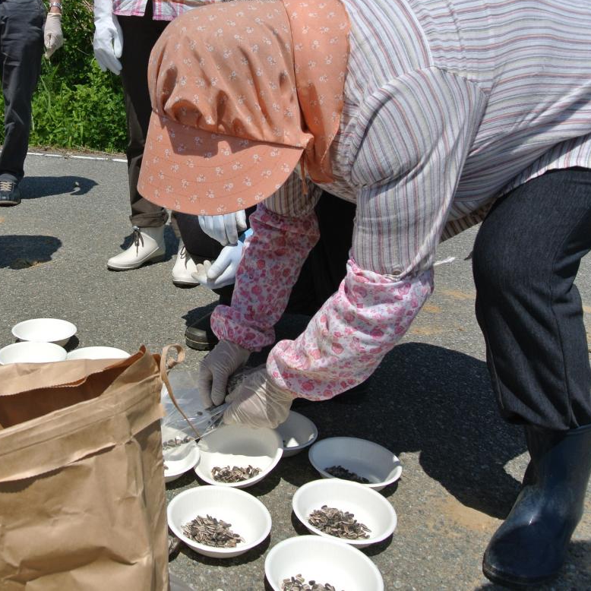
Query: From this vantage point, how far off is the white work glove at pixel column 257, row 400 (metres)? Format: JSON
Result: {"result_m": 1.562}
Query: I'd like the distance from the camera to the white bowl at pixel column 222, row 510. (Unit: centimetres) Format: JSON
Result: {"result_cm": 155.3}
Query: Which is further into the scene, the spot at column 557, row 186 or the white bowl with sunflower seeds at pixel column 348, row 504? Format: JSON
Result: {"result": "white bowl with sunflower seeds at pixel column 348, row 504"}
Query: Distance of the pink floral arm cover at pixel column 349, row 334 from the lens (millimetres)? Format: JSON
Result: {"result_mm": 1367}
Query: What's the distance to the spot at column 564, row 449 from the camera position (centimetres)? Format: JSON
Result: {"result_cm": 140.7}
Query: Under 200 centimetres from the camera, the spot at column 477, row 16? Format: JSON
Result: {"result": true}
